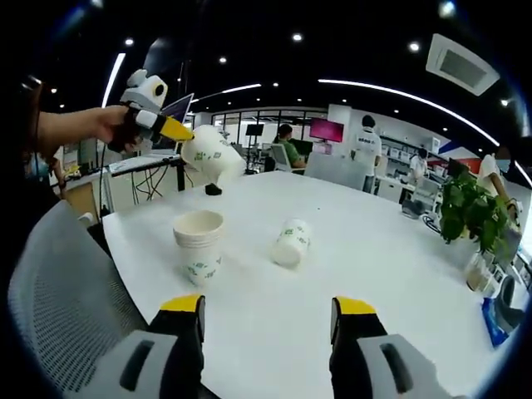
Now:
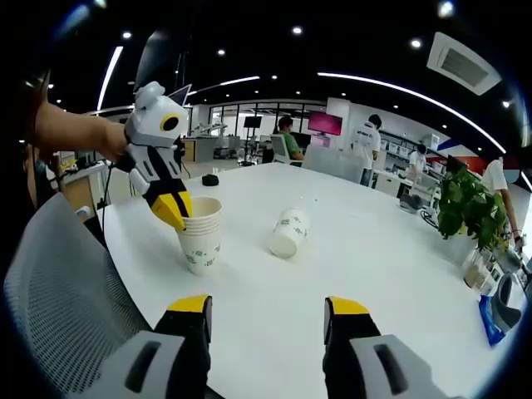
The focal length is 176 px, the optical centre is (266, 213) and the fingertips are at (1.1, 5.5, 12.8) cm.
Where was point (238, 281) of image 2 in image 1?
[240, 290]
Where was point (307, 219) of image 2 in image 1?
[310, 229]
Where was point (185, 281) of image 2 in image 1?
[186, 290]
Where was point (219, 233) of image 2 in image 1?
[221, 246]
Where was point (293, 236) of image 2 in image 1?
[296, 245]
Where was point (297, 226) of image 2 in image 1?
[300, 235]
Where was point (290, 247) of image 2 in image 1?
[293, 256]
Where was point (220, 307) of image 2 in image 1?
[221, 316]
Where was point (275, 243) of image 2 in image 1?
[278, 253]
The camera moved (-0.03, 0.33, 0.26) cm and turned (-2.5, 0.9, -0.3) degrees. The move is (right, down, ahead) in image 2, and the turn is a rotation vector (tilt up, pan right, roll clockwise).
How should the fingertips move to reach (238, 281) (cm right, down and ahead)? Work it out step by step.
In image 1: (240, 290)
Lens distortion: small
Without the rotation = (240, 290) rotated by (2.5, -0.9, 0.3) degrees = (237, 281)
Disparity in x = 237 − 238 = -1 px, too small to triangulate
Depth by eye ≈ 25.9 cm
Right of the camera ≈ -4.4 cm
Down from the camera ≈ 10.6 cm
From the fingertips = (right, down, depth) − fingertips = (-4.4, 10.6, 25.9) − (1.1, 5.5, 12.8) = (-5.5, 5.1, 13.1) cm
Between the fingers? no
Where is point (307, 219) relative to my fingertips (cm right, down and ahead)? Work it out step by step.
In image 1: (310, 229)
Lens distortion: small
Without the rotation = (310, 229) rotated by (2.5, -0.9, 0.3) degrees = (307, 221)
Disparity in y = 221 − 219 = 2 px, too small to triangulate
Depth by eye ≈ 34.3 cm
Right of the camera ≈ 8.2 cm
Down from the camera ≈ 1.2 cm
From the fingertips = (right, down, depth) − fingertips = (8.2, 1.2, 34.3) − (1.1, 5.5, 12.8) = (7.1, -4.3, 21.5) cm
Between the fingers? no
